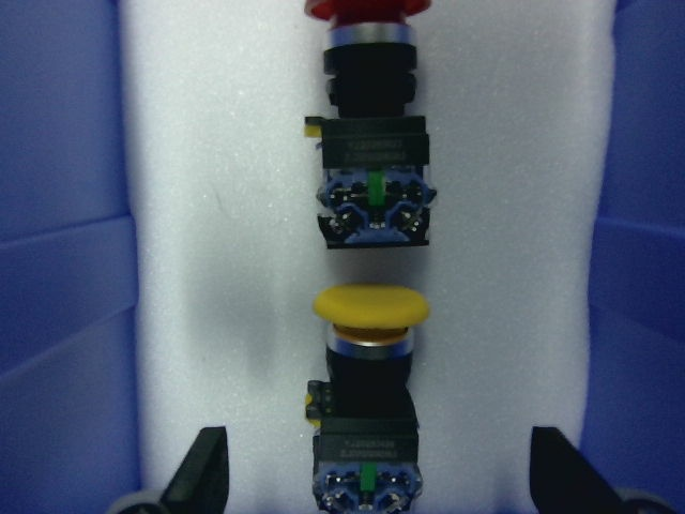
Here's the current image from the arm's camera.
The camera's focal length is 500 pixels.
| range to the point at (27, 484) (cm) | 12.5 |
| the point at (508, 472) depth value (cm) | 19.8 |
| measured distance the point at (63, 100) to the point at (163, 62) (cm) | 4.3 |
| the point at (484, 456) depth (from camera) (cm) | 19.7 |
